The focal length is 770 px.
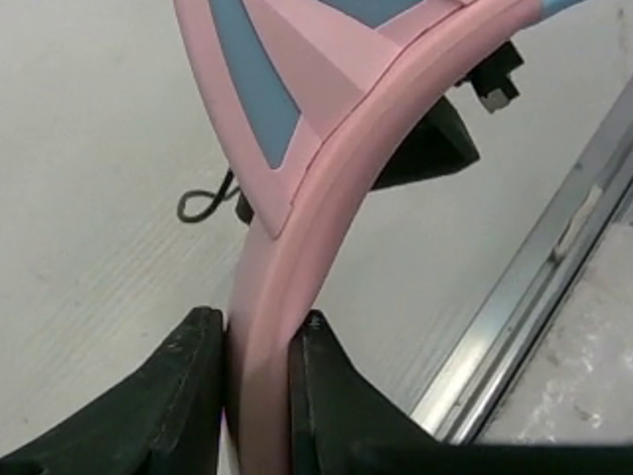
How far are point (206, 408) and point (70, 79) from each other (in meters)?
0.40

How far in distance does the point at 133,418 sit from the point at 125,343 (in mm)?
339

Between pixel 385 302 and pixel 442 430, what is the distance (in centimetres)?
7.9

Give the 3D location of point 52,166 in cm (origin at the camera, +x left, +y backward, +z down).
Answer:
(15.4, -44.3, -4.1)

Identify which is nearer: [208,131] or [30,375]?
[30,375]

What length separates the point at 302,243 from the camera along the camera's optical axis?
128 mm

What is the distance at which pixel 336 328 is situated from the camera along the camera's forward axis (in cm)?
44.1

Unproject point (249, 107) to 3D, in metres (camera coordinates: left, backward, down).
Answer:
(0.011, -0.127, -0.021)

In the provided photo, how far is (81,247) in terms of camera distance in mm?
430

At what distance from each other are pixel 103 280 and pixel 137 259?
0.02 metres

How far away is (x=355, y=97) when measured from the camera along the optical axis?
12.8cm

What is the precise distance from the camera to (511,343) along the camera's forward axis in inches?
17.85

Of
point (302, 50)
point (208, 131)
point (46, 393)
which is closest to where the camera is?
point (302, 50)

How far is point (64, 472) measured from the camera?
7.2cm

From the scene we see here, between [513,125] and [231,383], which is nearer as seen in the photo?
[231,383]

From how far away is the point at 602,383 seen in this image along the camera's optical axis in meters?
0.45

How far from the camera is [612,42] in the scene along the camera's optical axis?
0.54 metres

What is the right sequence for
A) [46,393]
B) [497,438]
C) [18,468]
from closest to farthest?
[18,468] → [46,393] → [497,438]

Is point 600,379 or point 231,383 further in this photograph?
point 600,379

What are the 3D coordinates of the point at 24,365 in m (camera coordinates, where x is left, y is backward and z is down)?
(0.156, -0.404, 0.068)

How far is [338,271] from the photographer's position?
1.483 ft

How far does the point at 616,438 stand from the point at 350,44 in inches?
15.07

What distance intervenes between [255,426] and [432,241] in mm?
349
